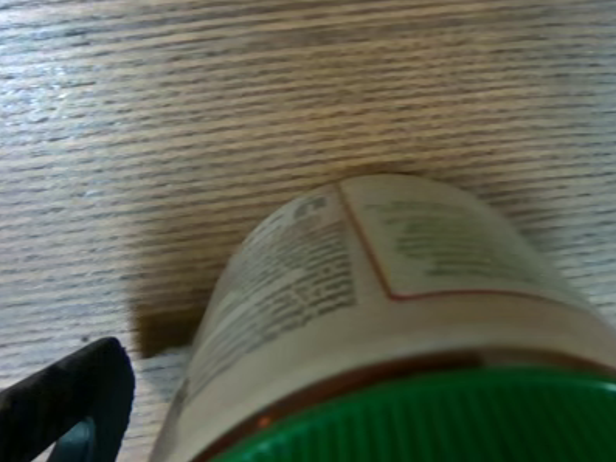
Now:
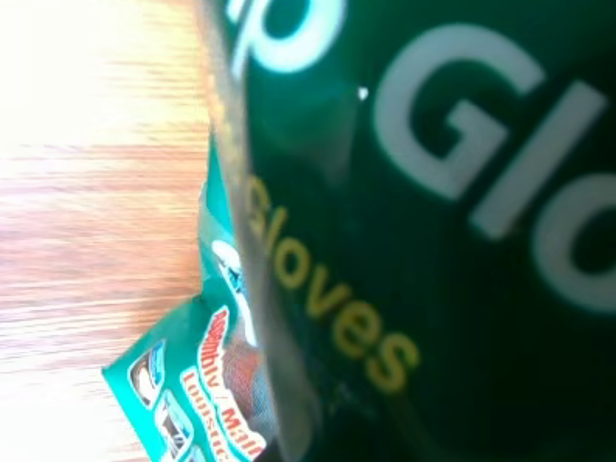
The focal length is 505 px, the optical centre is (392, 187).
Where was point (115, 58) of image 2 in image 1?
out of view
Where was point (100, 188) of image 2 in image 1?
out of view
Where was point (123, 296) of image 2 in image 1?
out of view
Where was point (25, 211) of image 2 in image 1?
out of view
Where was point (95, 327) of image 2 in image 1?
out of view
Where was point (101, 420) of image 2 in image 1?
out of view
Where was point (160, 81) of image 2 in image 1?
out of view
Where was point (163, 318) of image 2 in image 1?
out of view
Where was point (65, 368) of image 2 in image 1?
out of view
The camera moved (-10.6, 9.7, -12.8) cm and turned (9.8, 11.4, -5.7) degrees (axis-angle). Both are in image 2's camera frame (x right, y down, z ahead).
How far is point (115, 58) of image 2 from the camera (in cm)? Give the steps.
In image 1: out of view, so can't triangulate
Estimated depth ~ 17.6 cm
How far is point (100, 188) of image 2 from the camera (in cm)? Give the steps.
In image 1: out of view, so can't triangulate
Estimated depth ~ 18.1 cm
